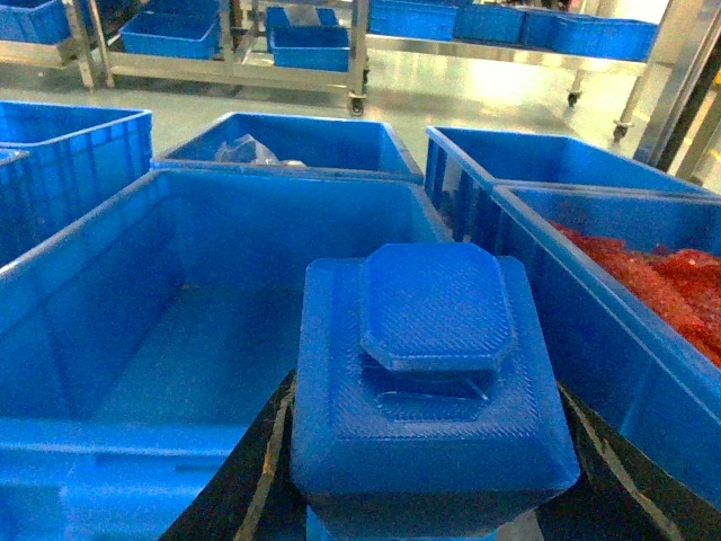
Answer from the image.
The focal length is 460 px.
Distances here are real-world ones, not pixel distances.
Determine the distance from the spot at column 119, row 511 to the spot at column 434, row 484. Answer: About 16.1 cm apart.
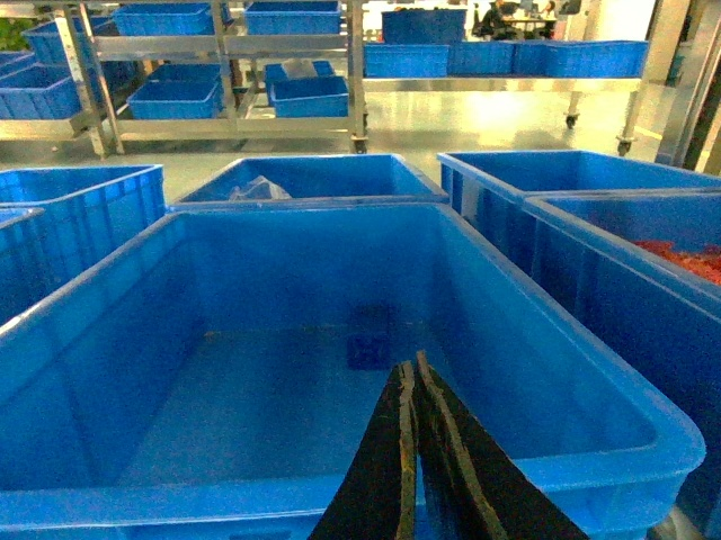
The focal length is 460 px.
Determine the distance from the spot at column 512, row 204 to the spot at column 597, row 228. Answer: About 18.1 cm apart.
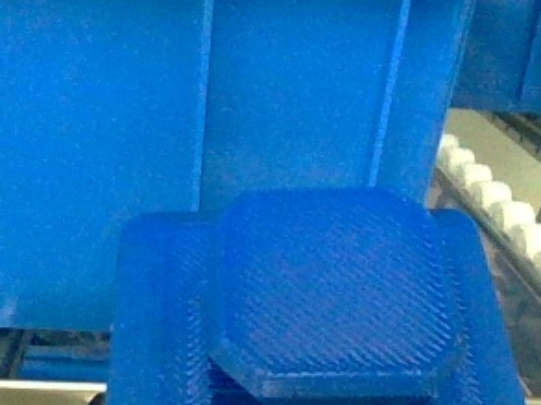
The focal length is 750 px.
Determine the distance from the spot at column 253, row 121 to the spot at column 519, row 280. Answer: About 24.4 cm apart.
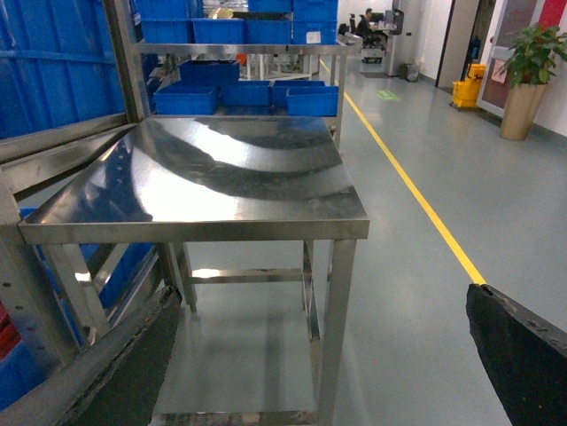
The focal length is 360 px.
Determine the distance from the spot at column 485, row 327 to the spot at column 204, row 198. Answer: About 56.9 cm apart.
